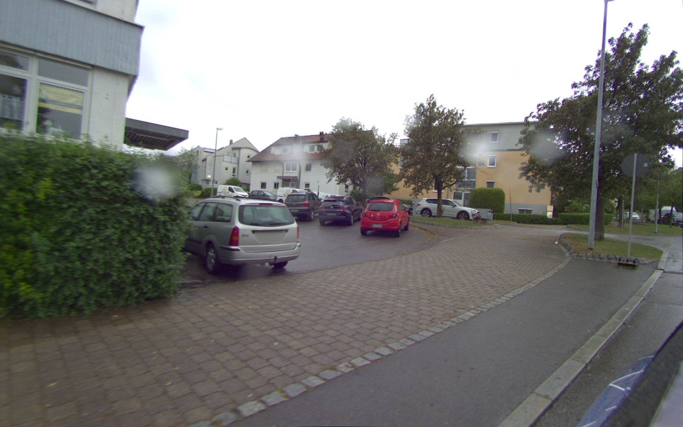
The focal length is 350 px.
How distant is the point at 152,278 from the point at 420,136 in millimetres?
17524

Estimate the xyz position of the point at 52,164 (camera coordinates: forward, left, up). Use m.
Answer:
(4.24, 3.41, 0.52)

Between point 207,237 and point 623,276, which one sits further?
point 623,276

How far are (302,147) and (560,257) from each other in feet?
151

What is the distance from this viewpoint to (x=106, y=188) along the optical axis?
456 centimetres

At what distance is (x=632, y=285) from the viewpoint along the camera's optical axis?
7.11 metres

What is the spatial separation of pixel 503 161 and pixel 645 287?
33853 millimetres

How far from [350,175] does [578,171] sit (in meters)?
17.0

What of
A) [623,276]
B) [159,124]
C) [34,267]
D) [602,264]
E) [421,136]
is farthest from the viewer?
[421,136]

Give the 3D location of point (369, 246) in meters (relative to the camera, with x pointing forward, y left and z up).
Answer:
(11.62, -1.06, -1.19)

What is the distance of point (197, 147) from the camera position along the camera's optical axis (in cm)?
6847

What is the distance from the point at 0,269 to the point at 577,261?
475 inches

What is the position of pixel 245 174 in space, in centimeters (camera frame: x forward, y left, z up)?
(6476, 1671, 623)

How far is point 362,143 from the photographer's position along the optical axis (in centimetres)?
2627

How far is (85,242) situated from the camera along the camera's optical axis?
14.3 ft

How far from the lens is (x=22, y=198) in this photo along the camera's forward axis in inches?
158

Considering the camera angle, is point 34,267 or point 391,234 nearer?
point 34,267

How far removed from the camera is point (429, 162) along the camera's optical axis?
21006 mm

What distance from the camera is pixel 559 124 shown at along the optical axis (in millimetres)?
13751

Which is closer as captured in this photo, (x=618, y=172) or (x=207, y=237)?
(x=207, y=237)

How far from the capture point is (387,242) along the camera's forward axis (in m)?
12.7

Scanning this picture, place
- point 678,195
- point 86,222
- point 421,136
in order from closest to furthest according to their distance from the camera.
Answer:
point 86,222, point 421,136, point 678,195

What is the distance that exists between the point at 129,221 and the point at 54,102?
6146 mm
